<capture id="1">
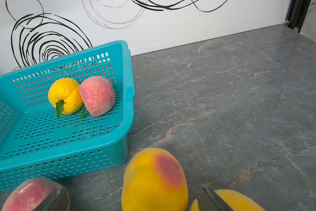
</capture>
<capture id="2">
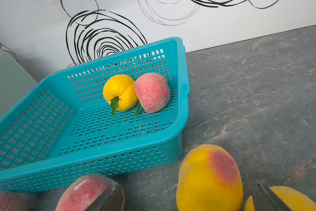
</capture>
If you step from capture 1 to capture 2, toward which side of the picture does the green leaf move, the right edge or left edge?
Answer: right edge
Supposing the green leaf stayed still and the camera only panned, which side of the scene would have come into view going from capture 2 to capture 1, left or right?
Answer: right
